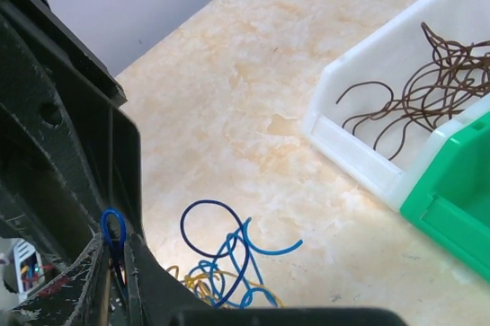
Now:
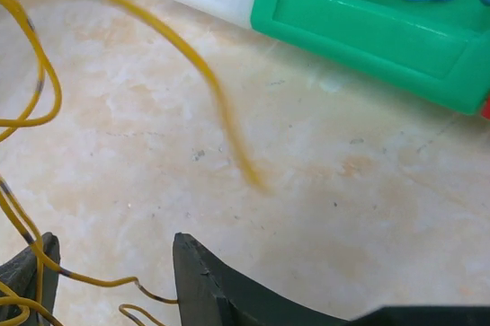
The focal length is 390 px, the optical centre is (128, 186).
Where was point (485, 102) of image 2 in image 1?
out of view
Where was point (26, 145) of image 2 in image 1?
[183, 238]
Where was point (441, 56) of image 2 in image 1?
out of view
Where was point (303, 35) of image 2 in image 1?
[445, 240]
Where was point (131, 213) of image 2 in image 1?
out of view
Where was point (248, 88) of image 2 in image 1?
[386, 253]
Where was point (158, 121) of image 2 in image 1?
[303, 256]
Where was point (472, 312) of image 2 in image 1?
on the gripper
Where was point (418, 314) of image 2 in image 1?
on the gripper
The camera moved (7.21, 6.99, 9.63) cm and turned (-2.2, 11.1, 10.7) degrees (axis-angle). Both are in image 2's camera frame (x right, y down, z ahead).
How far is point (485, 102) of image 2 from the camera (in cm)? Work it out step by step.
Match in image 1: out of view, so can't triangulate
Depth by eye ≈ 14.9 cm
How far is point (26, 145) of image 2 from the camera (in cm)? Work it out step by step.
Match in image 1: (183, 238)
Lens distortion: small
With the camera's turn undone = (183, 238) rotated by (2.2, -11.1, -10.7) degrees = (115, 218)
Disparity in x = 115 - 26 = 89 px
Pixels from centre = 115 - 128 = -13 px
Depth = (focal length * move right - pixels from centre * move ahead) / disparity = (390 * 7.21 - (-13) * 9.63) / 89 = (2811.9 - (-125.19)) / 89 = 2937.09 / 89 = 33.0 cm
